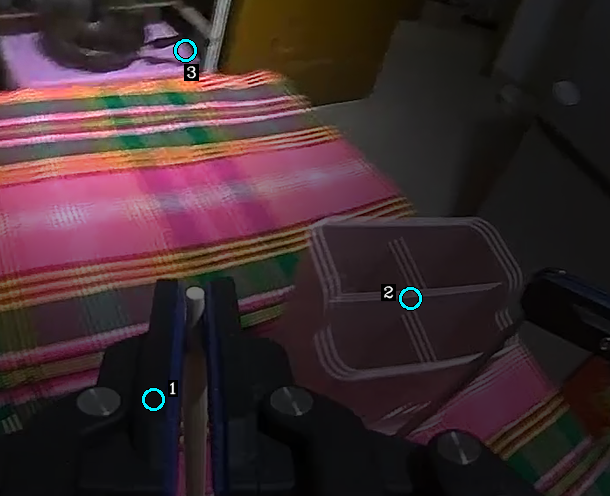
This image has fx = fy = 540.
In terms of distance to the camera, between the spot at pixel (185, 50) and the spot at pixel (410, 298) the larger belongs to the spot at pixel (185, 50).
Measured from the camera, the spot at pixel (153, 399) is 8.2 cm away.
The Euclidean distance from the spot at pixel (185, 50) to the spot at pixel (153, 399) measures 150.1 cm.
